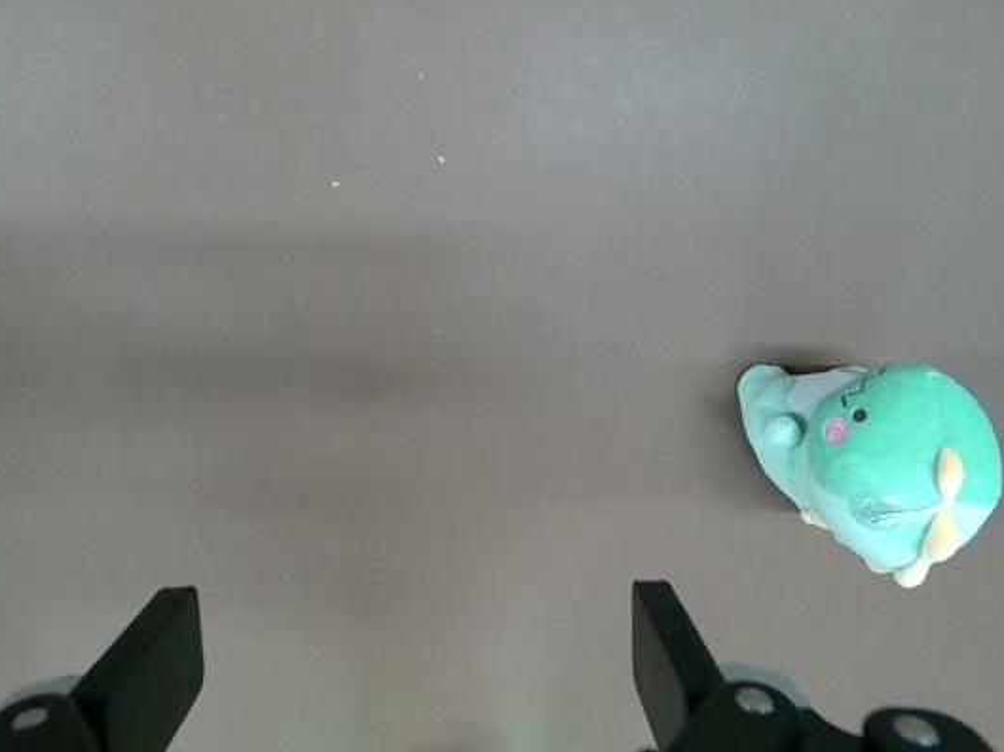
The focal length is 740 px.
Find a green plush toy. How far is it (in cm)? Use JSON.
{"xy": [879, 464], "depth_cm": 41.9}
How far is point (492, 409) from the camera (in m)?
0.59
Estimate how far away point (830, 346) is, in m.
0.57
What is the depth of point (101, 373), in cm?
60.4
